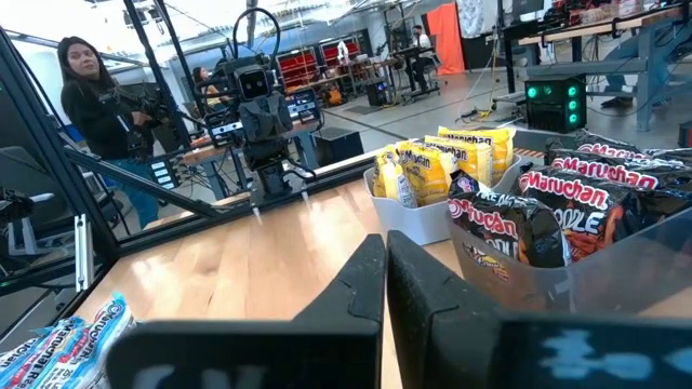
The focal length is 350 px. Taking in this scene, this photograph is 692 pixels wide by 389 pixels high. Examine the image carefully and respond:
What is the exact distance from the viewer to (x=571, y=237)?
0.977 feet

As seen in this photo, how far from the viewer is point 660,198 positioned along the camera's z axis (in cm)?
26.8

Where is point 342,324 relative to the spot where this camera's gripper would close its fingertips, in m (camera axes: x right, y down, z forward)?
(-0.011, -0.005, -0.073)

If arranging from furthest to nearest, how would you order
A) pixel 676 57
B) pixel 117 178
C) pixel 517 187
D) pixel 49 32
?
pixel 49 32, pixel 676 57, pixel 117 178, pixel 517 187

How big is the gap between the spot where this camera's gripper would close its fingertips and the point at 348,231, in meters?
0.450

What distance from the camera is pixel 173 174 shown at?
6.718 ft

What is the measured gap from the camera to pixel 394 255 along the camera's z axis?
8.9 cm

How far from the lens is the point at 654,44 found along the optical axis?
2622 mm

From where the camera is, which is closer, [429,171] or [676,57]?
[429,171]

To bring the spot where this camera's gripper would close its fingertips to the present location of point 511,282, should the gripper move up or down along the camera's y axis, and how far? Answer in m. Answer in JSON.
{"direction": "down", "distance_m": 0.052}

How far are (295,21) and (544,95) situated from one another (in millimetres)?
3268

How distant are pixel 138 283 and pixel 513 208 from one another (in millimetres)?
589

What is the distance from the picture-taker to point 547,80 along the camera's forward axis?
3.215 meters

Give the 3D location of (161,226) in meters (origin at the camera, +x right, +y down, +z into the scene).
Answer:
(-0.410, 0.072, 0.781)

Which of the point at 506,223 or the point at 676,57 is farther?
the point at 676,57

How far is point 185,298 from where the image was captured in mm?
500

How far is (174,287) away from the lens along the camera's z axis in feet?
1.764

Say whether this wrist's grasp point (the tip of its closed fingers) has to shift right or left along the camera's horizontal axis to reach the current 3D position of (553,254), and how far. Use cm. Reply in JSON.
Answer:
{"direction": "right", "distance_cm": 14.0}

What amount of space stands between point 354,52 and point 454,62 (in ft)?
4.827

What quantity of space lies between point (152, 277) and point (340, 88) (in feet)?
16.750

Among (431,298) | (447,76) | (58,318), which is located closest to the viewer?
(431,298)

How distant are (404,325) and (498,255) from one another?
229mm

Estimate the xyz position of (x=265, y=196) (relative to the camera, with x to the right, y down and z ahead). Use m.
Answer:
(-0.176, 0.005, 0.769)

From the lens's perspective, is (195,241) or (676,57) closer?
(195,241)

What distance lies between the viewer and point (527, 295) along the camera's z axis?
10.59 inches

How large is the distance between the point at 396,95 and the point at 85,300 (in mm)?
5207

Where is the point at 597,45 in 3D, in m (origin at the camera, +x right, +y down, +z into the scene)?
(2.284, -1.348, 3.182)
